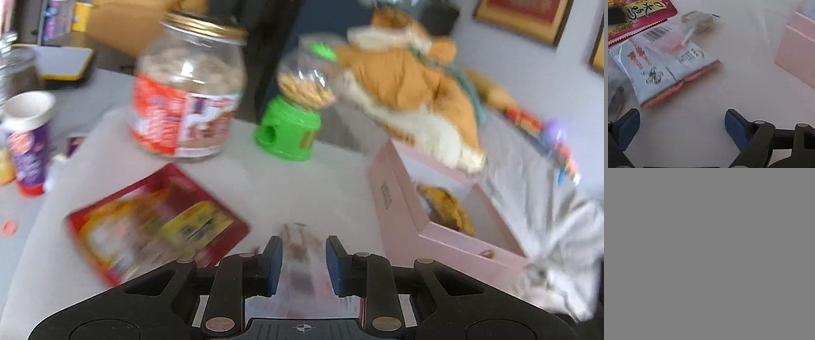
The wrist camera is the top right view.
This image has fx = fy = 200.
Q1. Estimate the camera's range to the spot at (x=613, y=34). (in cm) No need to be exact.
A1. Roughly 23 centimeters.

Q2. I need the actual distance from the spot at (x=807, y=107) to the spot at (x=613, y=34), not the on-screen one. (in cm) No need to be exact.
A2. Roughly 24 centimeters.

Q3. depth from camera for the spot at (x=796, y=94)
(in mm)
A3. Roughly 180 millimeters.

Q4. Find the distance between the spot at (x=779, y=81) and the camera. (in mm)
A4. Roughly 190 millimeters.

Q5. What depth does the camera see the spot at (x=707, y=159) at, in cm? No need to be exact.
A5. Roughly 15 centimeters.

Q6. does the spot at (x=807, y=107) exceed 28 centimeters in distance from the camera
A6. No.

